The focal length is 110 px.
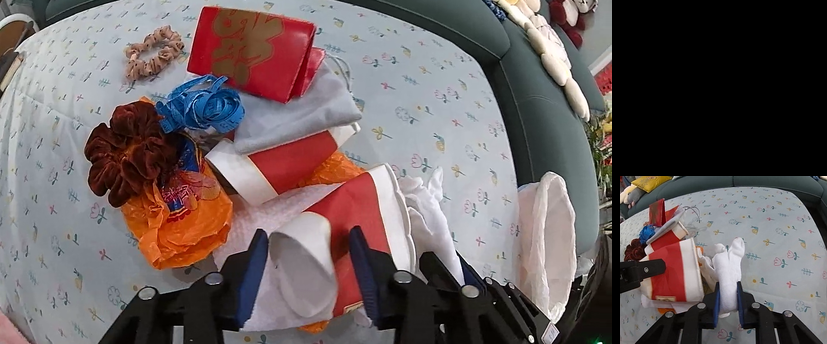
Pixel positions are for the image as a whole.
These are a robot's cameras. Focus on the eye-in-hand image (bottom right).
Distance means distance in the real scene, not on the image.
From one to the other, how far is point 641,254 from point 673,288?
163mm

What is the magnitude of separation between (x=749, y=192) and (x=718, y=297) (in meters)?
0.310

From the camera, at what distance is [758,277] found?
0.147 meters

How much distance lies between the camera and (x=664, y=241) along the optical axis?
0.523 feet

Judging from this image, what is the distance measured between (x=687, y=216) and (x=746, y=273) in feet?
0.721

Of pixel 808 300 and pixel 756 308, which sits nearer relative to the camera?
pixel 756 308

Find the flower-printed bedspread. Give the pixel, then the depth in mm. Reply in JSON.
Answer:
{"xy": [770, 240], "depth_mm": 173}

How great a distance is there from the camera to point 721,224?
214mm

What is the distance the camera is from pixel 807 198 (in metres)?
0.500

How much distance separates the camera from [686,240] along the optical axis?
0.463ft

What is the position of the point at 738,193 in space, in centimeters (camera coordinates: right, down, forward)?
(4.2, -20.3, 27.5)

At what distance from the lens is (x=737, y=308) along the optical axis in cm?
9.8

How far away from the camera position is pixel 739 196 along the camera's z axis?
26.3 cm

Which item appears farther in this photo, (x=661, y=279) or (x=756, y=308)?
(x=661, y=279)

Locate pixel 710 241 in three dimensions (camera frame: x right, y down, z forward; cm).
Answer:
(-2.4, -3.4, 19.7)

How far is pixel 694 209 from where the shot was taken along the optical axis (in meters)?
0.271

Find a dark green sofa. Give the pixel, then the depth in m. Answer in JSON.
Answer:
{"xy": [745, 177], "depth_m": 0.531}

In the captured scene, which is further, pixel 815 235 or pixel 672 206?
pixel 672 206

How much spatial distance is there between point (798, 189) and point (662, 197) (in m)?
1.086

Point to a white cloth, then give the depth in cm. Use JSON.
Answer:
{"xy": [729, 268], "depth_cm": 12.5}
